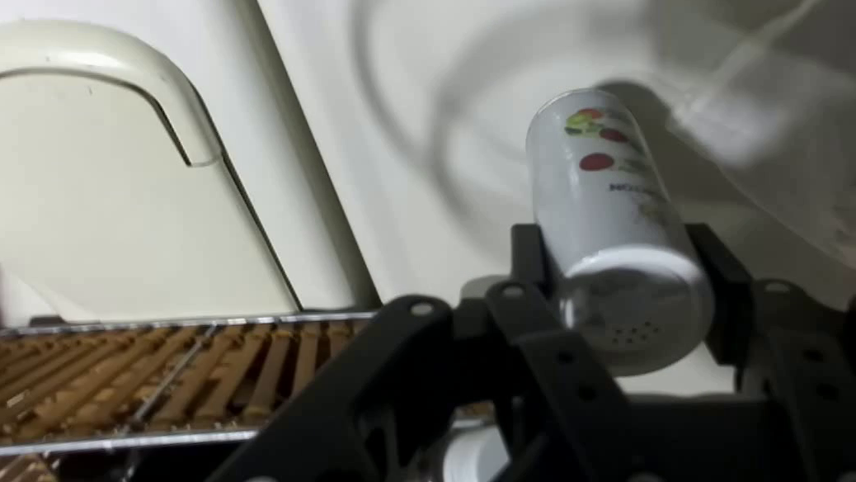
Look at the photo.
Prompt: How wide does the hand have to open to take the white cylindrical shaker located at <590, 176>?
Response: 1.4 inches

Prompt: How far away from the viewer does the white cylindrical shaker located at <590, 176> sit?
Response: 6.4 inches

